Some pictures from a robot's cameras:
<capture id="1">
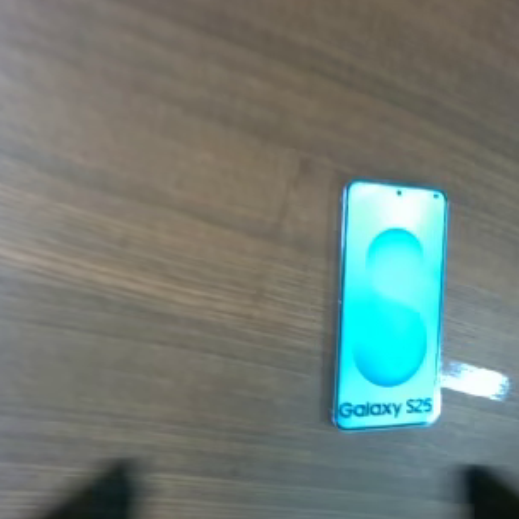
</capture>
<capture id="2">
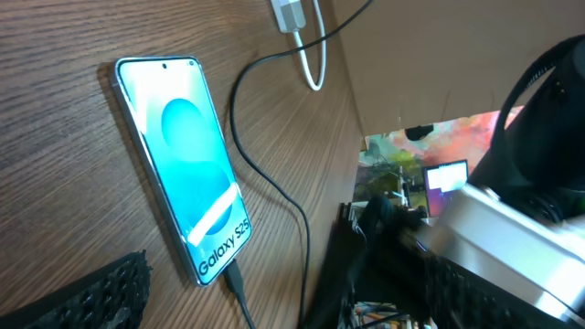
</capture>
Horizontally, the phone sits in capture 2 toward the left.
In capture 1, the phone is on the right.
